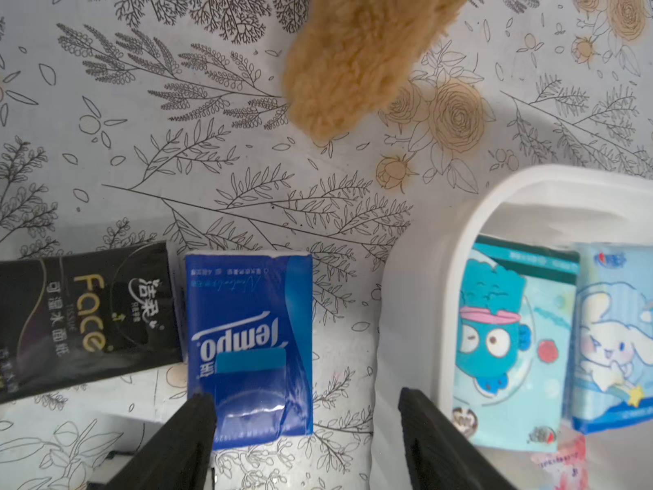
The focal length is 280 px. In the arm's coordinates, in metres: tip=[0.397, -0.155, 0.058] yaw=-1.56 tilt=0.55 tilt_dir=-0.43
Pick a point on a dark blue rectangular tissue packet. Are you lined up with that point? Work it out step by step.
Dark blue rectangular tissue packet: at (249, 339)
Spot straight below the gripper: (290, 379)
Error right in the image ≈ -0.017 m
Error up in the image ≈ 0.016 m
Image right, in the arm's axes = (cos(yaw), sin(yaw)) = (cos(-1.56), sin(-1.56)) = (0.011, -1.000)
Image up, in the arm's axes = (-sin(yaw), cos(yaw)) = (1.000, 0.011)
Move = error right × image right + error up × image up = -0.017 × (0.011, -1.000) + 0.016 × (1.000, 0.011) = (0.016, 0.017) m
Target = tip + move = (0.397, -0.155) + (0.016, 0.017) = (0.413, -0.138) m
Distance to move = √(0.016² + 0.017²) = 0.023 m
Lined up (within 0.02 m)? 0.023 ≥ 0.02, so no
